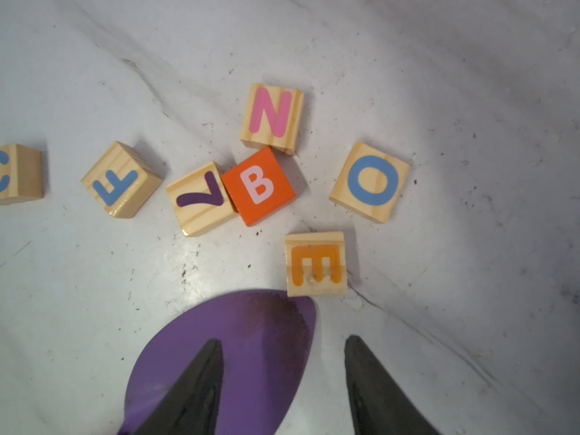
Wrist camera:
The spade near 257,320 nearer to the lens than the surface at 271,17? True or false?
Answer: True
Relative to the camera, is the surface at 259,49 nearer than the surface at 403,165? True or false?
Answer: False
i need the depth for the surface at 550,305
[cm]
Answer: Roughly 12.8 centimetres.
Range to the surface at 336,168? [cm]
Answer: Approximately 13.8 centimetres.
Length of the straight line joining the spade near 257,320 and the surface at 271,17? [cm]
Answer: Straight line: 16.4 centimetres.
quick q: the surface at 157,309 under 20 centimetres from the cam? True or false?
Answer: True
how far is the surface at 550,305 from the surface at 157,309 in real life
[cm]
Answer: My estimate is 20.8 centimetres.
